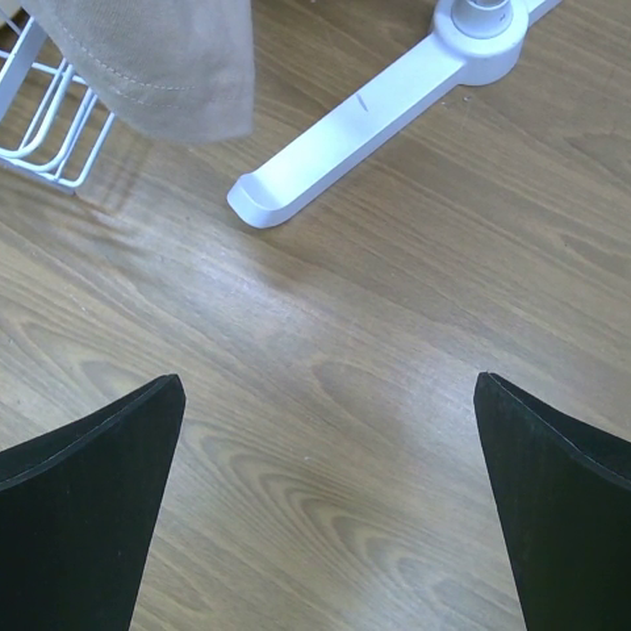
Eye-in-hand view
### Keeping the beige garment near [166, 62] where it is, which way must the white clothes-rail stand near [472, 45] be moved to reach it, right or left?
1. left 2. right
1

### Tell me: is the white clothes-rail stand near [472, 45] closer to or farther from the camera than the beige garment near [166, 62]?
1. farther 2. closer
1

